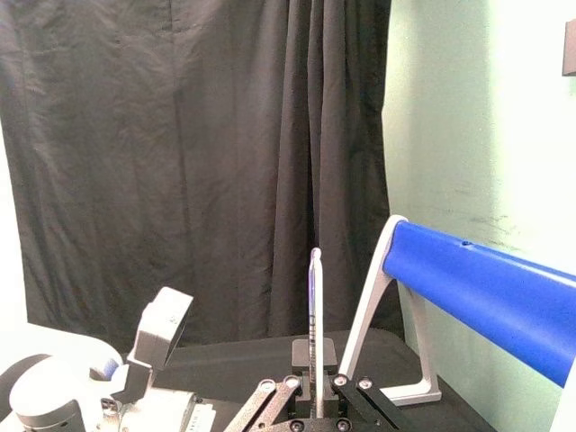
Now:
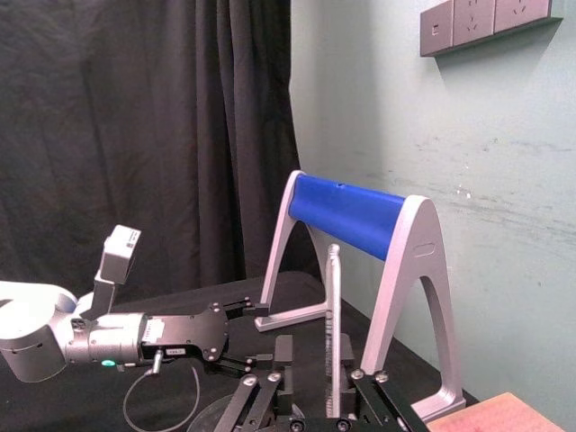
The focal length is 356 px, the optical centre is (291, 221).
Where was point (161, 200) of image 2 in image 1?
[237, 230]
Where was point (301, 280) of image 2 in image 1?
[387, 343]
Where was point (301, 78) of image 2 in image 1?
[393, 107]
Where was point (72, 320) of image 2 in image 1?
[102, 400]
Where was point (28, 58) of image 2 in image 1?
[129, 89]
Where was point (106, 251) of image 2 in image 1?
[142, 328]
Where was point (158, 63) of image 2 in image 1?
[246, 91]
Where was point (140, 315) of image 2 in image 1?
[189, 395]
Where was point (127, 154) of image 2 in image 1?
[208, 181]
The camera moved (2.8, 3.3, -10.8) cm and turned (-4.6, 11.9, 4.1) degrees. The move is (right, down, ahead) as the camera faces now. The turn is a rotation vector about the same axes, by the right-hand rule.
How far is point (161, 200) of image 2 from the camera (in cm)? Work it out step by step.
Match in image 1: (237, 230)
Lens distortion: small
With the camera's turn undone = (237, 230) rotated by (4.6, -11.9, -4.1) degrees = (157, 208)
Parallax in y = 208 - 200 = 8 px, too small to triangulate
Estimated depth: about 120.0 cm
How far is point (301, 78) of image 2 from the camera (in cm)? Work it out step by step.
Match in image 1: (393, 107)
Lens distortion: small
With the camera's turn undone = (393, 107) rotated by (4.6, -11.9, -4.1) degrees = (309, 75)
Parallax in x = 309 - 301 = 8 px, too small to triangulate
Estimated depth: about 134.6 cm
